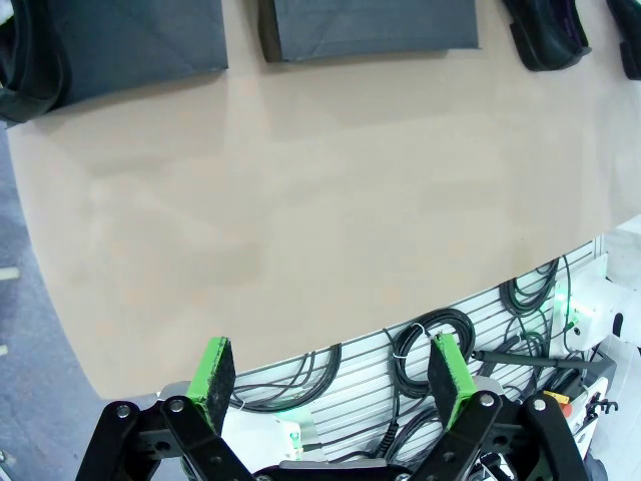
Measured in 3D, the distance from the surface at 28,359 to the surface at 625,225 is 290 centimetres.
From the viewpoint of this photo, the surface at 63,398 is 117 centimetres away.
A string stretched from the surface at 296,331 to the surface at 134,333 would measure 18 centimetres.
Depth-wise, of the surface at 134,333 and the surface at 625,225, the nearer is the surface at 134,333.
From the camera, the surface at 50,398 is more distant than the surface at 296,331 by 75 centimetres.
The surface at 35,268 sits 105 centimetres from the camera.
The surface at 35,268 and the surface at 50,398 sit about 60 centimetres from each other.
